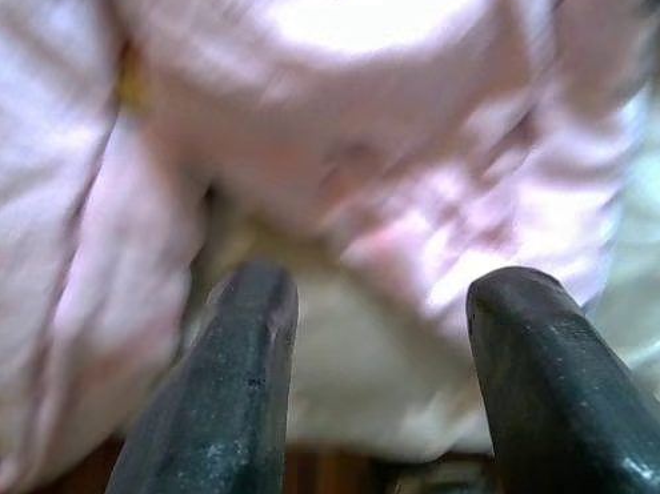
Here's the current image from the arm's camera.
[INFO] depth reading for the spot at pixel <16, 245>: 0.204 meters
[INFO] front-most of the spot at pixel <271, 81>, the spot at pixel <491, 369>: the spot at pixel <491, 369>
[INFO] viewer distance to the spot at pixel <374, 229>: 0.231 meters
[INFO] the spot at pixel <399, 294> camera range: 0.234 meters
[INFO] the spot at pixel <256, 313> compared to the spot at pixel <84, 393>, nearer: the spot at pixel <256, 313>
